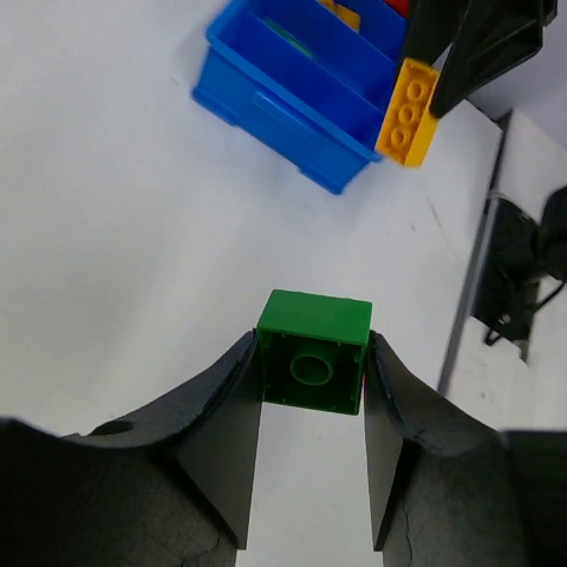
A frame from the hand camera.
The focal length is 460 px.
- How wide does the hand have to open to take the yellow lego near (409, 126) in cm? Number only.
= 3.7
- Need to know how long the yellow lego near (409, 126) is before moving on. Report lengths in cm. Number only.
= 6.6
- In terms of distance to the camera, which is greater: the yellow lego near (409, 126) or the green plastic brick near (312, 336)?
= yellow lego
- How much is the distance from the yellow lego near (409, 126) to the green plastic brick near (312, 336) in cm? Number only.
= 23.9
